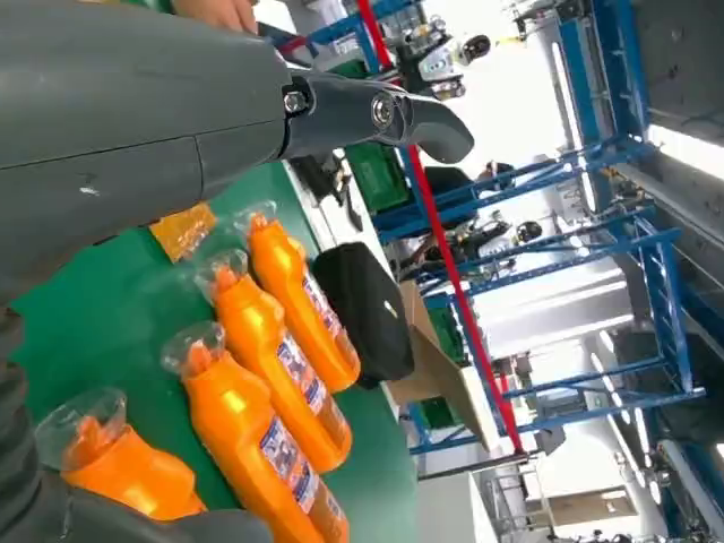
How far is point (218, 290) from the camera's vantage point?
52.8 cm

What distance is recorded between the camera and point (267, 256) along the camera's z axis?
644mm

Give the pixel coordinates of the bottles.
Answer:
(264, 434)

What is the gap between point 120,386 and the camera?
1.279 ft

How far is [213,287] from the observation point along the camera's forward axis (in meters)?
0.529

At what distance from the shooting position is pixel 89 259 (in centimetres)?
41.1

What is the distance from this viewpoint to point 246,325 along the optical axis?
20.64 inches
